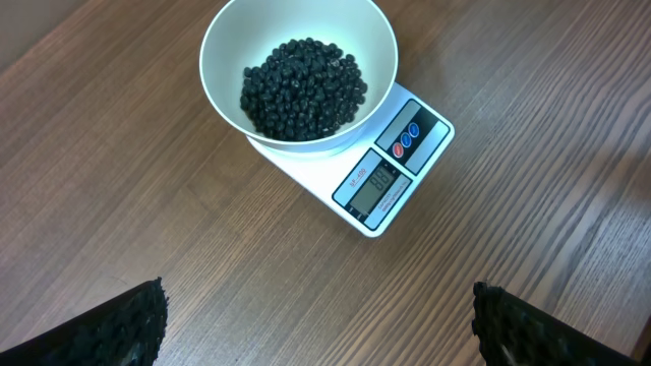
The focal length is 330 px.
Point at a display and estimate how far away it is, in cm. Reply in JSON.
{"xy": [378, 183], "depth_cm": 33.4}
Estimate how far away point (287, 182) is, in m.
0.356
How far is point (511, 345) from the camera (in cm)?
8.1
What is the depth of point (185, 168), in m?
0.361
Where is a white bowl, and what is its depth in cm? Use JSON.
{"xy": [254, 24], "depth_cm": 32.4}
